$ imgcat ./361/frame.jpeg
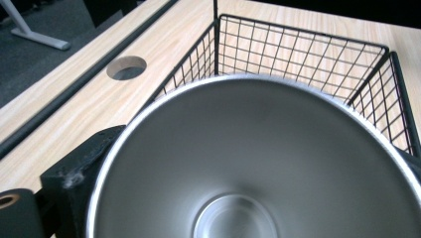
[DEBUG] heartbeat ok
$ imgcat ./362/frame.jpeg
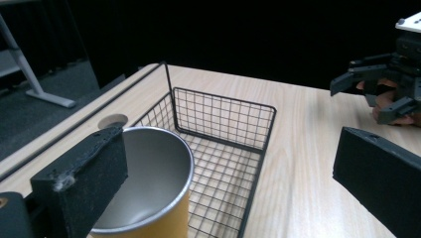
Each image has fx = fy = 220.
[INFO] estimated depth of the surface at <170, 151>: 0.18 metres
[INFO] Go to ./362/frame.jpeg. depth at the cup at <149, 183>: 0.20 metres
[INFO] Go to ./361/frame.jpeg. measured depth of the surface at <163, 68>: 0.28 metres
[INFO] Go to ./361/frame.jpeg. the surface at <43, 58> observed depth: 1.37 metres
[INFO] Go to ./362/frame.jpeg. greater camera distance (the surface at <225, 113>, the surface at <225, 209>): the surface at <225, 113>
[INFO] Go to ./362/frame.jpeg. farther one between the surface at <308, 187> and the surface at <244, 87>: the surface at <244, 87>
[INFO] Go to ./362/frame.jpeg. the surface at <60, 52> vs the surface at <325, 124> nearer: the surface at <325, 124>
